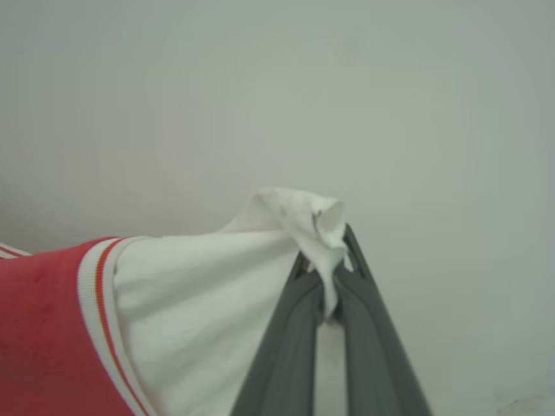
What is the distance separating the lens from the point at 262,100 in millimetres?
272

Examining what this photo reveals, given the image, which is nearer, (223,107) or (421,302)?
(223,107)

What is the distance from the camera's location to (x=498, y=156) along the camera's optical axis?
0.250 metres

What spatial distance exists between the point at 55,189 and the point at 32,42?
0.127 metres

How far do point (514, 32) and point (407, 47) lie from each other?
83 mm

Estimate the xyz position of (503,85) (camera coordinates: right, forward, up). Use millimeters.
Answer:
(183, 229, 101)

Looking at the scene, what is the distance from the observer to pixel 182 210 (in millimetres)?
318

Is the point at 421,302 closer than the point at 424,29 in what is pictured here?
No

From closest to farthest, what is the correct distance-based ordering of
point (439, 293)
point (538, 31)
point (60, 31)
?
point (538, 31)
point (60, 31)
point (439, 293)

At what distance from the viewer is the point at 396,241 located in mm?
297

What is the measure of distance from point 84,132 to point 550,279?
1.569 ft

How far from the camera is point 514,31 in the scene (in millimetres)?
215

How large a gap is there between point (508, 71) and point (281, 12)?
0.610 feet

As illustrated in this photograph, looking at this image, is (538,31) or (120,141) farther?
(120,141)

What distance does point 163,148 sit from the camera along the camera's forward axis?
0.299 m

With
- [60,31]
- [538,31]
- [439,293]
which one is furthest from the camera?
[439,293]

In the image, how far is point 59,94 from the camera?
296 mm

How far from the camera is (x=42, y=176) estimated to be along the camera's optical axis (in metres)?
0.326

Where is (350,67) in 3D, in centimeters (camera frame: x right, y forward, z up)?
(5.9, 24.9, 11.4)

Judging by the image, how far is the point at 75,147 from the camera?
1.020 ft

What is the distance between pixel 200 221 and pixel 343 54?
199 mm

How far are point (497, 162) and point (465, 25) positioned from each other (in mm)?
117

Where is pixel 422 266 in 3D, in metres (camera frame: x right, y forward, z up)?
(0.148, 0.302, -0.060)
